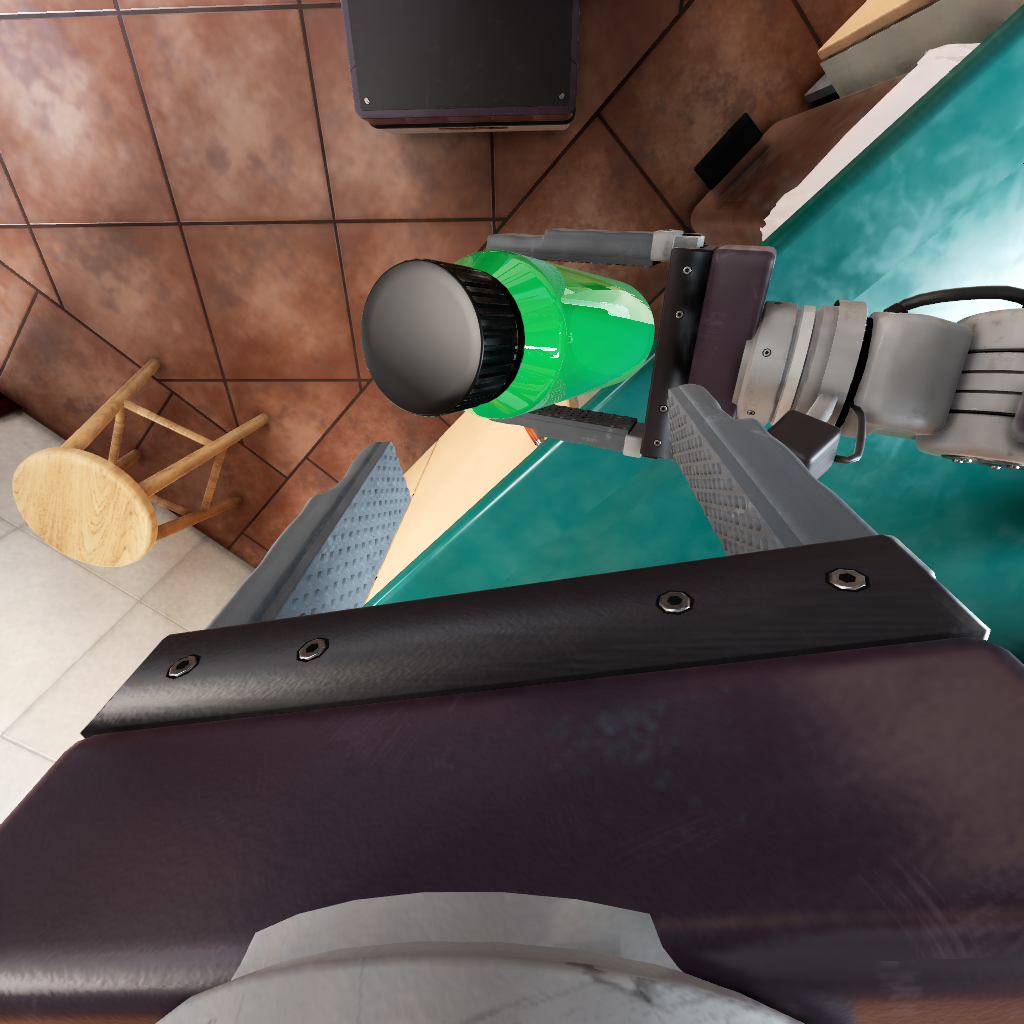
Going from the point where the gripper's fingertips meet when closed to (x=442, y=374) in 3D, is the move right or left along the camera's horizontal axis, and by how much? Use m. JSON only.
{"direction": "left", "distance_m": 0.037}

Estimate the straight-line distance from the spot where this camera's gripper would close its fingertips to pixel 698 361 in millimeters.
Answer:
141

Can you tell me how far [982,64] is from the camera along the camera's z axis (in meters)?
0.38

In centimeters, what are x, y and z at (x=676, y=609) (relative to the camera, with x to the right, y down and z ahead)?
(2.1, 1.2, 6.6)

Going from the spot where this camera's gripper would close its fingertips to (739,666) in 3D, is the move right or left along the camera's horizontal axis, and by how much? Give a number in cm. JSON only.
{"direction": "right", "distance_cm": 1.8}

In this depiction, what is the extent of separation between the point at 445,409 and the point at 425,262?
60 mm

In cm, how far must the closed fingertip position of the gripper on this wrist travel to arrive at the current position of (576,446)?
35.9

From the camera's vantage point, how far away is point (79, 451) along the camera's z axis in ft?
3.55

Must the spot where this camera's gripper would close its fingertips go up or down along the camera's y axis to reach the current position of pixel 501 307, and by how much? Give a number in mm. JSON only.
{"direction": "up", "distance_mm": 68}

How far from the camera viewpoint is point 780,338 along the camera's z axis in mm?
255

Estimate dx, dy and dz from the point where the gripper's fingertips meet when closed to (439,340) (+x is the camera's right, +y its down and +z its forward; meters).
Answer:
(-0.038, -0.051, 0.042)

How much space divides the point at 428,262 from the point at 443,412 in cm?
6.2

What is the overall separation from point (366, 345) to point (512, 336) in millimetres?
68

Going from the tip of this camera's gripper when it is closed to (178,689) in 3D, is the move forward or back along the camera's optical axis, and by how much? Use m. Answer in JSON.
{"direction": "back", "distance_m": 0.111}

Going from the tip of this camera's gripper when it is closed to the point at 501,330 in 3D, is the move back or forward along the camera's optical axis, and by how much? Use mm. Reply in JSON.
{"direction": "forward", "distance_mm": 47}

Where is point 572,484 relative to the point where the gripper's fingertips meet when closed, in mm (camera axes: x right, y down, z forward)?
(57, -6, 373)

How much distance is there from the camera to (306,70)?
1098 millimetres

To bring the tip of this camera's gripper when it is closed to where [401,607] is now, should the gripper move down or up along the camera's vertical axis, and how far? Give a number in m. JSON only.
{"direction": "down", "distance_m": 0.037}

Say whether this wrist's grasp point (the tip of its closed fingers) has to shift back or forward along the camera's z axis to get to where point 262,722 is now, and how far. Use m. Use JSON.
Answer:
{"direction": "back", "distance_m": 0.120}

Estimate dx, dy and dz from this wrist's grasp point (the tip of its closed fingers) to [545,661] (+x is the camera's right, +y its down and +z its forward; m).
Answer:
(-0.003, 0.041, -0.121)
